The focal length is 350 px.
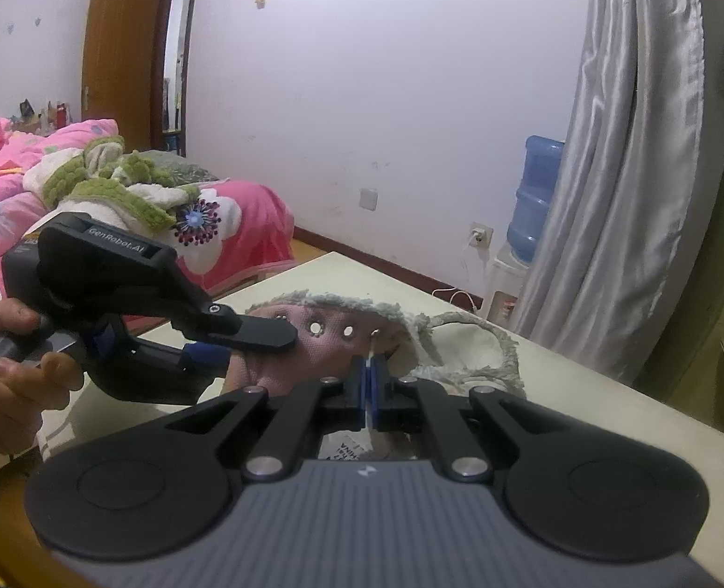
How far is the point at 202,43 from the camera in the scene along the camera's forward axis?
1.789m

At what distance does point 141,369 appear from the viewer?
0.552 feet

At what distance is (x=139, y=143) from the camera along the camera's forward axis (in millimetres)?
2656

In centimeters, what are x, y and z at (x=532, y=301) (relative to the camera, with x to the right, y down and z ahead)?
(48.4, 2.3, 91.2)

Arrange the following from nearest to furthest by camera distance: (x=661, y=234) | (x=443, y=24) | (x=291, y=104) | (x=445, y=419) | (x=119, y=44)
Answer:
1. (x=445, y=419)
2. (x=661, y=234)
3. (x=443, y=24)
4. (x=291, y=104)
5. (x=119, y=44)

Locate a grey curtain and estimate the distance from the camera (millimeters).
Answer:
(631,180), 477 millimeters

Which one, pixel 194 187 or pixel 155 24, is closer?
pixel 194 187

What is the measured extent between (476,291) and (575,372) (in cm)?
111.9

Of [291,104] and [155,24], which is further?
[155,24]

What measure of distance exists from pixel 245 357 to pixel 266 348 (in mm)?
13

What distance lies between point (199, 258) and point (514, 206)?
1035 mm

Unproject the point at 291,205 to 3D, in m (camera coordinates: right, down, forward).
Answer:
(-0.383, -0.483, 1.838)

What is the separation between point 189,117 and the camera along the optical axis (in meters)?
2.167

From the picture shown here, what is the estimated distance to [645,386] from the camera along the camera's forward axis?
822mm

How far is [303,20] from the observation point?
51.55 inches

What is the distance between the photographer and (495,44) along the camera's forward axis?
92.6 cm

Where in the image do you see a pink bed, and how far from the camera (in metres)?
(255, 223), 0.807 metres

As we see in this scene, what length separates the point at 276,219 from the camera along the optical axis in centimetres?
84.6

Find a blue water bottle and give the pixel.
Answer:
[538, 194]

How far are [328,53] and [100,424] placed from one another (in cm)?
165.3

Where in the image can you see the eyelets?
(349, 331)
